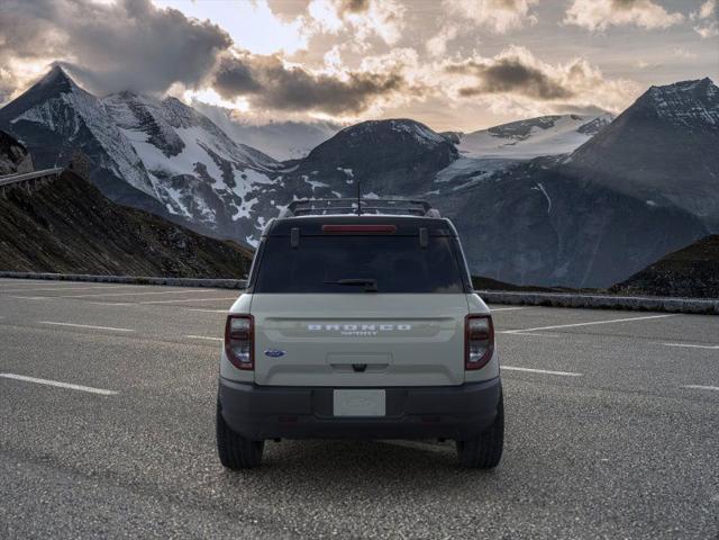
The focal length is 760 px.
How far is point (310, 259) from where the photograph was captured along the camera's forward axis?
503 centimetres

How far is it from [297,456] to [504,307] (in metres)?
15.2

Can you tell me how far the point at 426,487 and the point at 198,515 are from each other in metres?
1.46

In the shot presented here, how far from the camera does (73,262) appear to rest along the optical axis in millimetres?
71062

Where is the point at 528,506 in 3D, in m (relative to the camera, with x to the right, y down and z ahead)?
(0.99, 1.39, 4.48)

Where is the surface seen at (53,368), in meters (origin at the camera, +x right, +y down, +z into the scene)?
(-3.83, 1.23, 9.55)

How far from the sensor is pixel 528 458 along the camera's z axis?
5531 millimetres

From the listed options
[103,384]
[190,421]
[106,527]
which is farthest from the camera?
[103,384]

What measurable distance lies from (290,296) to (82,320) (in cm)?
1203

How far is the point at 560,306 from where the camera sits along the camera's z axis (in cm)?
2055

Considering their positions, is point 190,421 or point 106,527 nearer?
point 106,527

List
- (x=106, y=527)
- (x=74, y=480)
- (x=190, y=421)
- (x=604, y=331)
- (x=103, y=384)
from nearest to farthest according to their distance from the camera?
(x=106, y=527) → (x=74, y=480) → (x=190, y=421) → (x=103, y=384) → (x=604, y=331)

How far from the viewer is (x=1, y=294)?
23.5 metres

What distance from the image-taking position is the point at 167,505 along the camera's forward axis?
14.7 ft

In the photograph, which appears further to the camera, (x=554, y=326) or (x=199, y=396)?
(x=554, y=326)

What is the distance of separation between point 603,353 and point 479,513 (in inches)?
292

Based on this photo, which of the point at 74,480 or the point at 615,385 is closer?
the point at 74,480

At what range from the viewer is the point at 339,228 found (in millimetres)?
5051

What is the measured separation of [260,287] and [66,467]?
1.86 metres

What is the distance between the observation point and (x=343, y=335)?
4.75 metres

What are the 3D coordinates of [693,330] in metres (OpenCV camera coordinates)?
(6.49, 1.17, 14.81)

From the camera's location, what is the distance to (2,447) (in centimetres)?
583

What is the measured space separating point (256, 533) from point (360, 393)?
1.08m
